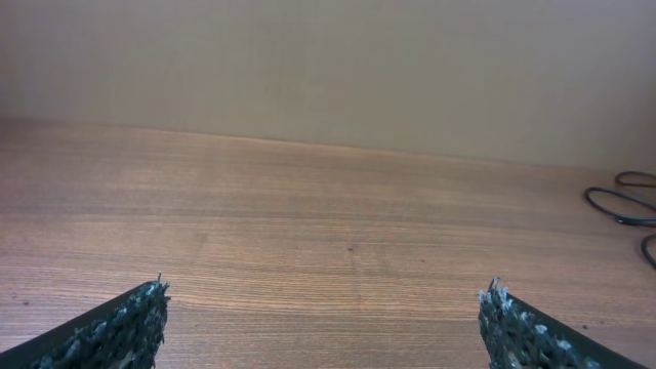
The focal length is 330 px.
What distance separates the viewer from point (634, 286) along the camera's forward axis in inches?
15.22

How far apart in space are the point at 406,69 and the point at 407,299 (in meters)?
0.403

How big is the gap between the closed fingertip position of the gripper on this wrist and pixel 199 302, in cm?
23.8

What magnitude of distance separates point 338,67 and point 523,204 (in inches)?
14.79

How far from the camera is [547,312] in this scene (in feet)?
1.101

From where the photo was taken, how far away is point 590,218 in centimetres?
51.5

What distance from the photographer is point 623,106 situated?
0.629 m

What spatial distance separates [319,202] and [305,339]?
0.210 meters

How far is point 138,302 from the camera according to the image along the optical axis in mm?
81

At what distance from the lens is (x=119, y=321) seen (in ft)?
0.241

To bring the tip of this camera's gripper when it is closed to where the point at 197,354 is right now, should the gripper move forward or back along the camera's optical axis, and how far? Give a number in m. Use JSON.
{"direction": "forward", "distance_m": 0.157}

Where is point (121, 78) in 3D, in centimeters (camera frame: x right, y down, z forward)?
(-34.8, -18.0, 55.4)

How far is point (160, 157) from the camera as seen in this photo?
1.667 feet

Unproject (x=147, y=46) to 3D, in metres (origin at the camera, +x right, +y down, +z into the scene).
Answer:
(-0.293, -0.224, 0.532)

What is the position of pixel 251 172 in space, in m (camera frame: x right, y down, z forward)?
(-0.116, -0.019, 0.503)

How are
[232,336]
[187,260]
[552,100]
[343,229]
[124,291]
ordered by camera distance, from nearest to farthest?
[232,336] → [124,291] → [187,260] → [343,229] → [552,100]

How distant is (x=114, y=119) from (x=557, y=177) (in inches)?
32.74

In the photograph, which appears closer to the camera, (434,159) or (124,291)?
(124,291)

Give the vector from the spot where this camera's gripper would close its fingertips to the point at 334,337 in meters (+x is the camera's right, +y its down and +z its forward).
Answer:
(0.006, 0.095, 0.185)

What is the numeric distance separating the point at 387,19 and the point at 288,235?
1.253 ft

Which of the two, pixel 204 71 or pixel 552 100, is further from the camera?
pixel 552 100

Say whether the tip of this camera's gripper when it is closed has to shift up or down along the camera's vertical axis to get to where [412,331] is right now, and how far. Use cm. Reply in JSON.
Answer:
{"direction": "down", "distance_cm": 9.7}

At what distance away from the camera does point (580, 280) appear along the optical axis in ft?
1.263

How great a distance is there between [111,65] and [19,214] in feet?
0.968

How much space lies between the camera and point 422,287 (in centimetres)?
34.3

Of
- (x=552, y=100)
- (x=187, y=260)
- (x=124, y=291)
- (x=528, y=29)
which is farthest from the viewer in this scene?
(x=552, y=100)

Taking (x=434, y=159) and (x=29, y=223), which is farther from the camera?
(x=434, y=159)
